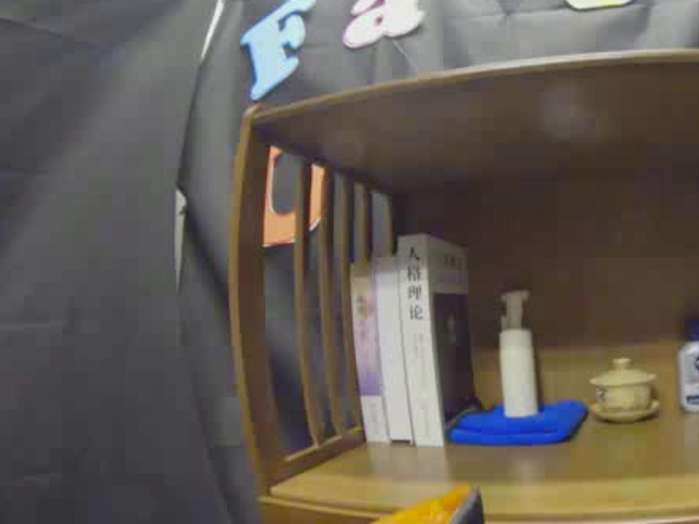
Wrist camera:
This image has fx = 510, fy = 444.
So how far away from us is the spot at (308,162) in this picture? Answer in a sentence.
The spot at (308,162) appears at a camera distance of 56.7 cm.
Check the photo: how much farther is the spot at (436,69) than the spot at (660,100)? Answer in a sentence.
The spot at (436,69) sits deeper in the scene than the spot at (660,100), by 76.6 cm.
How much greater is the camera distance to the spot at (275,323) than to the spot at (281,480)? Answer in a sentence.
The depth offset of the spot at (275,323) relative to the spot at (281,480) is 74.5 cm.
Based on this photo, what's the distance between the spot at (275,323) and the spot at (308,162)? Answer in a sentence.
The spot at (275,323) and the spot at (308,162) are 69.3 cm apart.
I'm trying to tell which is farther from the camera, the spot at (331,48) or the spot at (628,115). Answer in a sentence.
Depth comparison of the spot at (331,48) and the spot at (628,115): the farther is the spot at (331,48).
Checking: how far is the spot at (628,115) from the spot at (281,480)? Answer in a sentence.
The segment joining the spot at (628,115) and the spot at (281,480) has a length of 50.9 cm.
